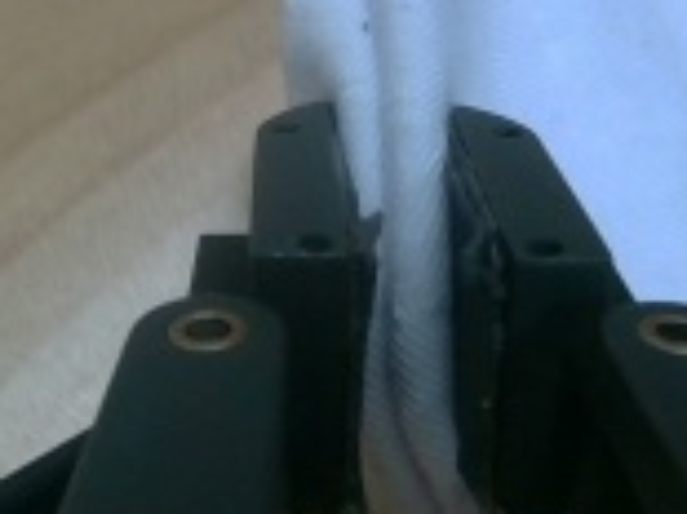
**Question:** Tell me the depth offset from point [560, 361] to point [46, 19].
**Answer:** Point [46, 19] is 55 millimetres farther back.

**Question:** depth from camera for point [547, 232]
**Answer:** Point [547, 232] sits about 83 millimetres away.

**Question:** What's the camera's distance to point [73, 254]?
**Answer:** Estimated at 123 millimetres.

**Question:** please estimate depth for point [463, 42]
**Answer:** Close to 122 millimetres.

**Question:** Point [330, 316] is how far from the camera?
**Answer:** I'd estimate 81 millimetres.

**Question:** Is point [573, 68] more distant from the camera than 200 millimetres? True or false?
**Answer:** false

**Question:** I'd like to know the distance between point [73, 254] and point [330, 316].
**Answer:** My estimate is 54 millimetres.

